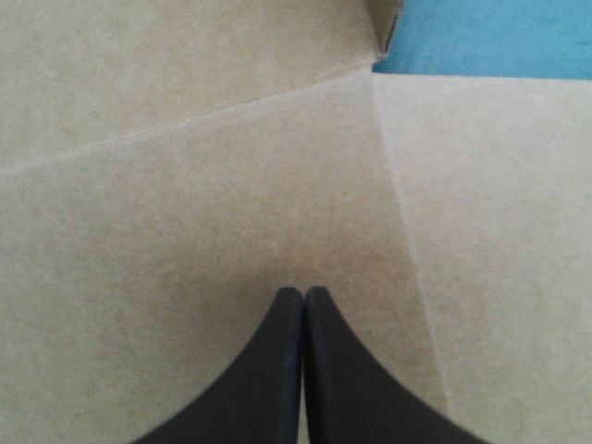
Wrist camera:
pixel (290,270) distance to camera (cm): 16
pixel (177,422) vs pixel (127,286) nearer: pixel (177,422)
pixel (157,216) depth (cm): 17
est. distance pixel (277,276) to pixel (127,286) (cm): 6
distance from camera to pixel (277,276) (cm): 16
